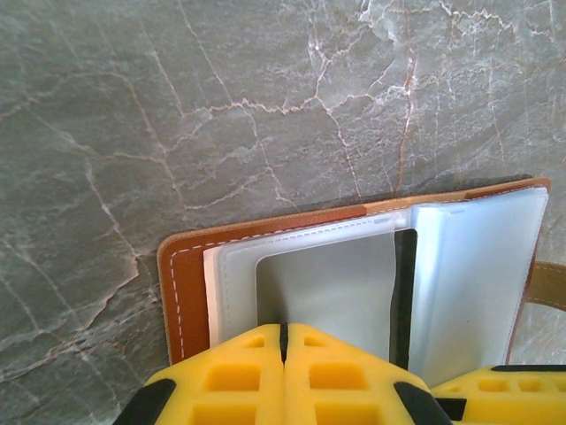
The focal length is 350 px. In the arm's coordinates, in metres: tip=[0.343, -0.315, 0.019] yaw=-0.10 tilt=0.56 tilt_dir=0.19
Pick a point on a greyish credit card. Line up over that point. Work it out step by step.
Greyish credit card: pixel (327, 283)
Where the gripper would land: (270, 328)
Gap right in the picture: about 0.016 m
Gap up in the picture: about 0.012 m
Picture right, in the arm's axes = (cos(yaw), sin(yaw)) = (cos(-0.10), sin(-0.10)) = (0.995, -0.100)
Picture up, in the arm's axes = (-sin(yaw), cos(yaw)) = (0.100, 0.995)
Move = gap right * picture right + gap up * picture up = 0.016 * (0.995, -0.100) + 0.012 * (0.100, 0.995) = (0.017, 0.010) m
New position = tip + move = (0.343, -0.315) + (0.017, 0.010) = (0.360, -0.305) m
Length of the move = sqrt(0.017^2 + 0.010^2) = 0.01972 m
Lined up to begin with (within 0.02 m)? 0.01972 < 0.02, so yes
